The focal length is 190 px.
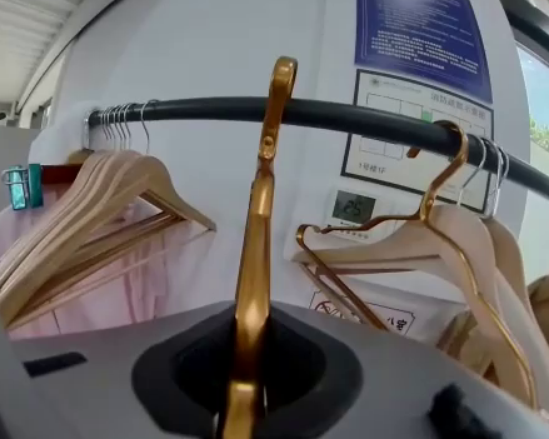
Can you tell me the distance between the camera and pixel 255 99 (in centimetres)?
16.2

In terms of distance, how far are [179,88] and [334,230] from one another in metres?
0.547

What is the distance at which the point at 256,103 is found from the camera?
0.160m

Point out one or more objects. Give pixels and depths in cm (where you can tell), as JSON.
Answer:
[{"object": "gold hook", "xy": [255, 225]}, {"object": "rail", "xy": [375, 119], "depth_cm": 14.2}]

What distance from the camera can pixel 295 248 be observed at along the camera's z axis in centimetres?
36.5

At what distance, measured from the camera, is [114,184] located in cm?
16.6

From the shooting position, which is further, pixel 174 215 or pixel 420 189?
pixel 174 215

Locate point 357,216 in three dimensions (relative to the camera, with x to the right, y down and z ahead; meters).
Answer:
(0.145, -0.003, 0.324)

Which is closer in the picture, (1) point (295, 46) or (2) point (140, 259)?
(1) point (295, 46)

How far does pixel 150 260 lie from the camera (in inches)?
17.78

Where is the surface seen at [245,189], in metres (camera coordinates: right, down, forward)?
(-0.065, -0.068, 0.422)

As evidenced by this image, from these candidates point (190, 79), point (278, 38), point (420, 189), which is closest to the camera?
point (420, 189)

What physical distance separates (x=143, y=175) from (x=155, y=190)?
0.031m

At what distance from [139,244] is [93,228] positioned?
0.485 feet

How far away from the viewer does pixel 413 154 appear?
0.529ft

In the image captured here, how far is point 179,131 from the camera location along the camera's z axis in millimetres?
442

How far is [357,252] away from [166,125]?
0.556 meters

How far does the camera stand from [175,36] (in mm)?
400
